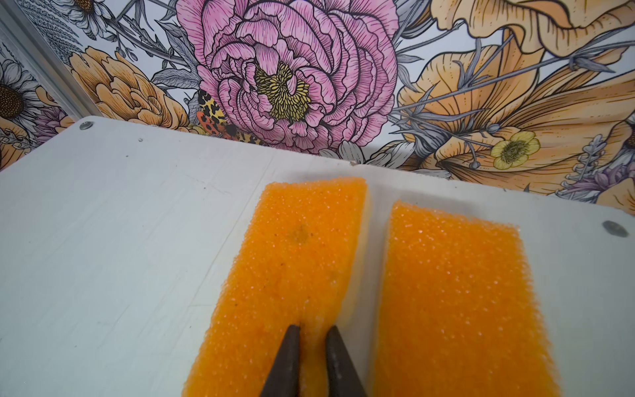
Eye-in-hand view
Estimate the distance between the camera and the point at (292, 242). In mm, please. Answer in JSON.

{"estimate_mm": 122}

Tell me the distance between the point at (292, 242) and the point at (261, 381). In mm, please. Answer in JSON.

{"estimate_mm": 59}

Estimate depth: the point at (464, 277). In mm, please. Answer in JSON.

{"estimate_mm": 111}

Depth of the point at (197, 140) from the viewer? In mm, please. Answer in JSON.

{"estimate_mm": 220}

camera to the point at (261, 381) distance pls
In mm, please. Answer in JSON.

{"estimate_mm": 90}

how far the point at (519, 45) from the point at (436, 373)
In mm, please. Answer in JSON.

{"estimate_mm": 352}

